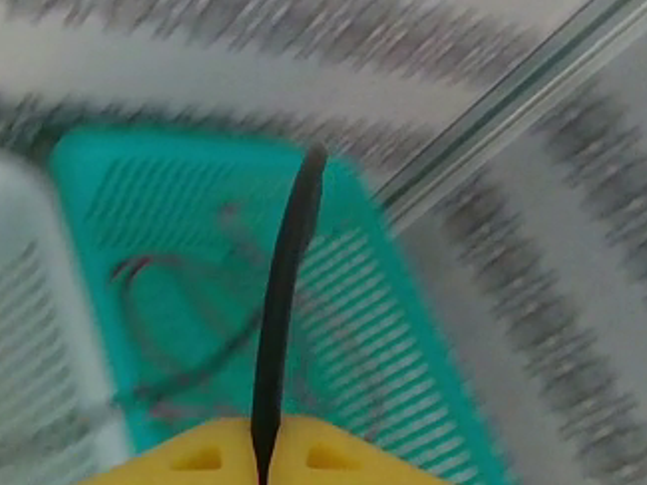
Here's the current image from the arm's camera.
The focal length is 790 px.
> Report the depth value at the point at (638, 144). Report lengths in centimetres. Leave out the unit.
66.4
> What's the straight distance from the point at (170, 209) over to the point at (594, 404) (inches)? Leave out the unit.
16.0
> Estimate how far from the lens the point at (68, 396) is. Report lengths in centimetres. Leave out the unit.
38.6
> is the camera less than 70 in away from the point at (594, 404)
yep
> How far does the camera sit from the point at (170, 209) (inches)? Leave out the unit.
22.1
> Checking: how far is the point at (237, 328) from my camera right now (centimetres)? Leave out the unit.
60.0
